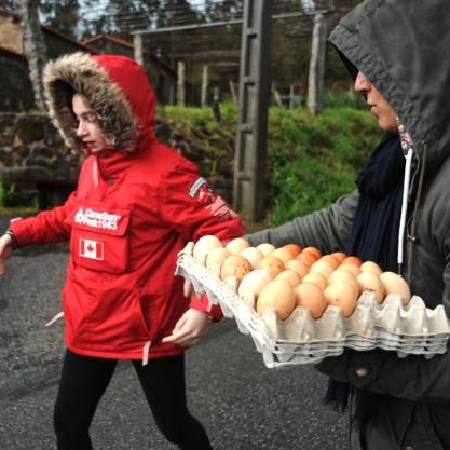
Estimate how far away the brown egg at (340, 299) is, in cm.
121.5
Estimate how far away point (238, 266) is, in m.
1.466
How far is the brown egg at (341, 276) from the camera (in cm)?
130.5
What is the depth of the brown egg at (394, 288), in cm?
124.7
